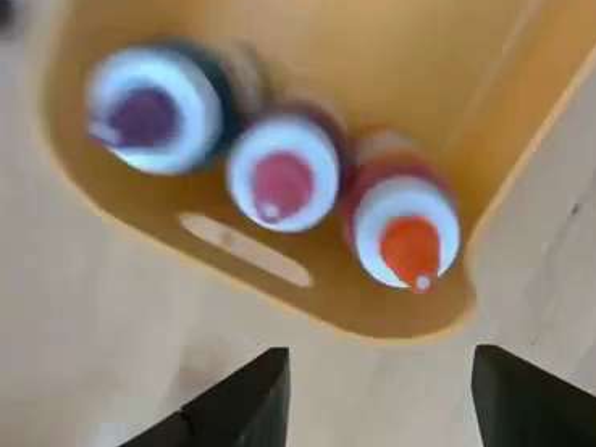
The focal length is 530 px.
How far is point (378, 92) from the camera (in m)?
0.213
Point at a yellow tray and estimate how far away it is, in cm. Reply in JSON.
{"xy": [451, 62], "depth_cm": 20.8}
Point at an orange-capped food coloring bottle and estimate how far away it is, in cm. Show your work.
Pixel: (396, 204)
Edge pixels: (345, 229), (450, 195)
Apparent size = √((450 - 345)² + (229 - 195)²) = 110 px
Real size ≈ 2.9 cm
Depth = focal length · real size / apparent size = 530 · 2.9 / 110 = 14.0 cm
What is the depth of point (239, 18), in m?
0.204
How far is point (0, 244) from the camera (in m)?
0.247
